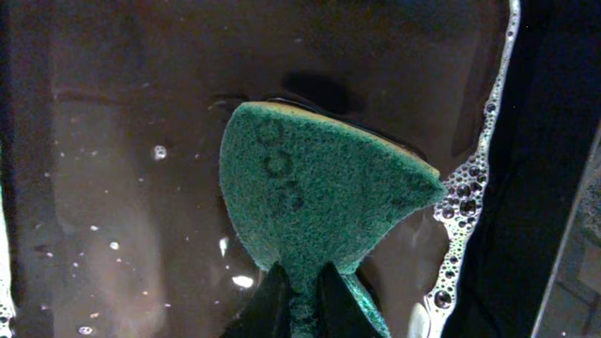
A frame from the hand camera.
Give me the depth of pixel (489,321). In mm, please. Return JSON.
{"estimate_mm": 103}
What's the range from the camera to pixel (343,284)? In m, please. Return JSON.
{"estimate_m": 0.076}
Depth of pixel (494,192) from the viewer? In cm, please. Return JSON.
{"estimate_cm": 10.5}
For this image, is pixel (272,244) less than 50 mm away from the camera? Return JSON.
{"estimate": false}
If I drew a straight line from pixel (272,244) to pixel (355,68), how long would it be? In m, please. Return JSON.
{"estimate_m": 0.065}
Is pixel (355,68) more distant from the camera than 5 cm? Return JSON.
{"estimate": true}
